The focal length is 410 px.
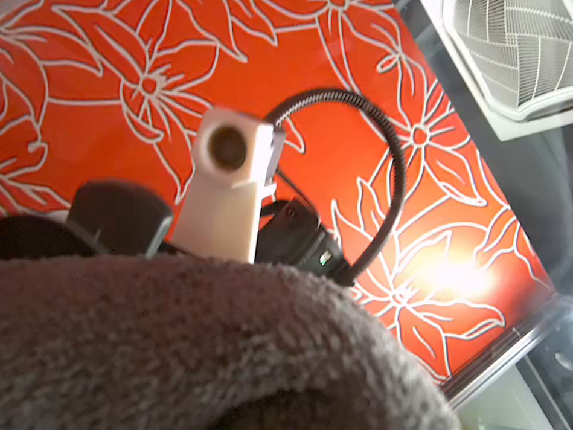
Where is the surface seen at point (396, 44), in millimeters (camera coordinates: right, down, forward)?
(209, -305, 785)

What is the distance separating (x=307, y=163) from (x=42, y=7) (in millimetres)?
523

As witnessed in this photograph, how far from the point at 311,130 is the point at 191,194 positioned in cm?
56.6

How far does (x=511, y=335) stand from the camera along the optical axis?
800 mm

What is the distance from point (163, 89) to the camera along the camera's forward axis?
72.1cm

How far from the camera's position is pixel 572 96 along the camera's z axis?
5.860 ft

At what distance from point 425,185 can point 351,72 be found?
9.71 inches

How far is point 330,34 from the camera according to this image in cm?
76.7

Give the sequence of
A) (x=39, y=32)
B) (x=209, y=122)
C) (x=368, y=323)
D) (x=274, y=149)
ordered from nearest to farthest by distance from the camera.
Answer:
(x=368, y=323), (x=209, y=122), (x=274, y=149), (x=39, y=32)

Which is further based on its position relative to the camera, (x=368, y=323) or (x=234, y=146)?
(x=234, y=146)

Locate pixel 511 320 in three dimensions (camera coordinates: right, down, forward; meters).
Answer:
(0.448, 0.198, 0.821)

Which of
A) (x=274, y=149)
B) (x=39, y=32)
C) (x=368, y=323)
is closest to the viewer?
(x=368, y=323)

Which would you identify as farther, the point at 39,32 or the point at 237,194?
the point at 39,32

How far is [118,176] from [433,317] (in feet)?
2.096

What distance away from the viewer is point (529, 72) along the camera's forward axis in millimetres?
1900

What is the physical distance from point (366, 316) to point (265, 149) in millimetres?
141

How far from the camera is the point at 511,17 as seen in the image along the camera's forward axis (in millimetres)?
1827

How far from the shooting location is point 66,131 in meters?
0.694

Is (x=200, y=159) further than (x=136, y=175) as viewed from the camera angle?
No

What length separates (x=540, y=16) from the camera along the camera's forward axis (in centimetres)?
171.5

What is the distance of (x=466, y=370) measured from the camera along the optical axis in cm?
79.3

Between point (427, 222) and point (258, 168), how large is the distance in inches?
25.73

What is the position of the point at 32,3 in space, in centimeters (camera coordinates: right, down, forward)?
(-43.6, -33.9, 68.4)
